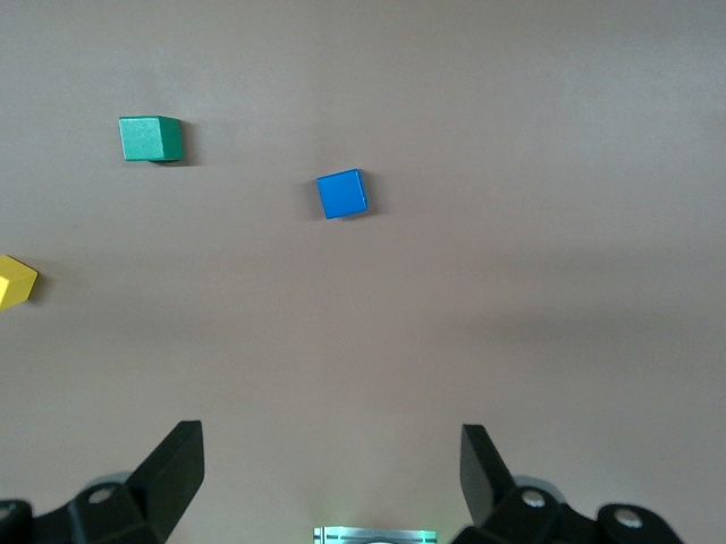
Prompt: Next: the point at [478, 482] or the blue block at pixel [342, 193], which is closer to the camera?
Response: point at [478, 482]

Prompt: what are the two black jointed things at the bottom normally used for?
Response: they're used for gripping and picking things up.

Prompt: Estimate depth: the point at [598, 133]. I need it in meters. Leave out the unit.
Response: 0.528

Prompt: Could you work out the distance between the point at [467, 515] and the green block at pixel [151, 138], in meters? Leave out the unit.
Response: 0.688

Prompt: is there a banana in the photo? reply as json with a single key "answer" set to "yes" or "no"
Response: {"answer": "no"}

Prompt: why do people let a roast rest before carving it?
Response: resting helps the meat hold on to its juices when it's cut.

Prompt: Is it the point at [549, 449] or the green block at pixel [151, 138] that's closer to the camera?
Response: green block at pixel [151, 138]

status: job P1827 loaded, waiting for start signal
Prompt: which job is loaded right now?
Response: job P1827

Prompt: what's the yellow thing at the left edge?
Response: it's a yellow block, partly cut off by the edge of the photo.

